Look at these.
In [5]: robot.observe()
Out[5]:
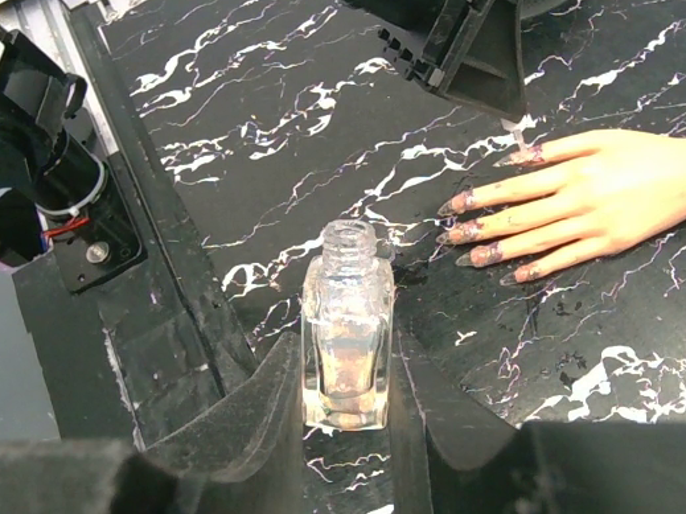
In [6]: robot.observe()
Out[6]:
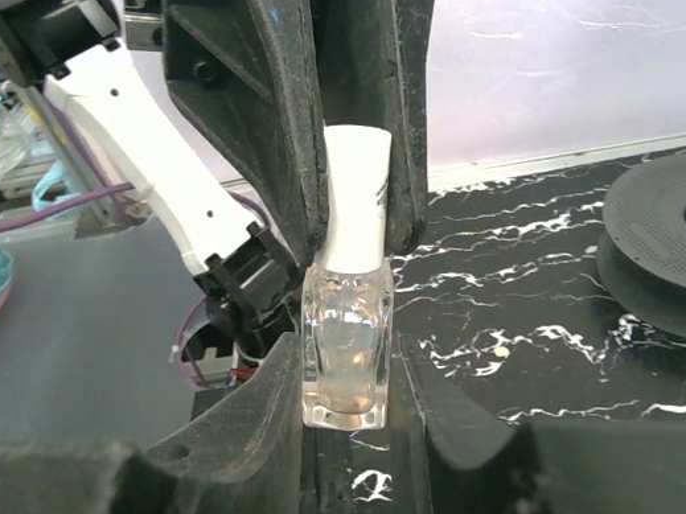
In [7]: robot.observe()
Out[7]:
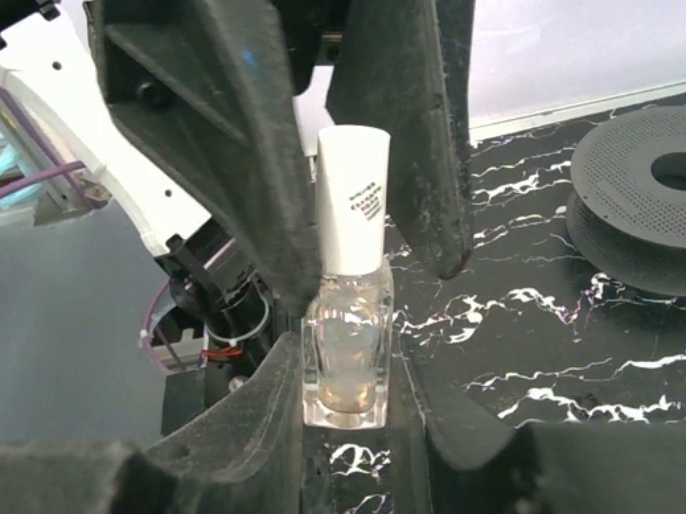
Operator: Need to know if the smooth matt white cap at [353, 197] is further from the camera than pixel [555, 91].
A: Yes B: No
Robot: B
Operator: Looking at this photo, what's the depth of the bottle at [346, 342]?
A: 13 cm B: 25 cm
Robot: A
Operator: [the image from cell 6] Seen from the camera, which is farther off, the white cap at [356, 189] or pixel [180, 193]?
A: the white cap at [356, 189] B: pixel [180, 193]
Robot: B
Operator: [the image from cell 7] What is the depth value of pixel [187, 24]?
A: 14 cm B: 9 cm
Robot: A
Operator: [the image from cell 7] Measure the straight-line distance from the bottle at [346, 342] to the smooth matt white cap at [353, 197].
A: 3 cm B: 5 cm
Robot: A
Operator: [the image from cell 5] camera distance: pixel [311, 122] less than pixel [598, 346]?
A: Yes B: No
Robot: B
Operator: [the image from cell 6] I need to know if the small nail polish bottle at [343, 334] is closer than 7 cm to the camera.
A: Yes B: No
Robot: B
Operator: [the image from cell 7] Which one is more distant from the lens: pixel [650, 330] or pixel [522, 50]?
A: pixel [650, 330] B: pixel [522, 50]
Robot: B
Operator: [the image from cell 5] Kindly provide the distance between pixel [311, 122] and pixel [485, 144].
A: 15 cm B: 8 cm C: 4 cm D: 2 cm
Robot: A
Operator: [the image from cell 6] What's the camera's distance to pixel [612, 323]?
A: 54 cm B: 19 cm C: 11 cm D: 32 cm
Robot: A
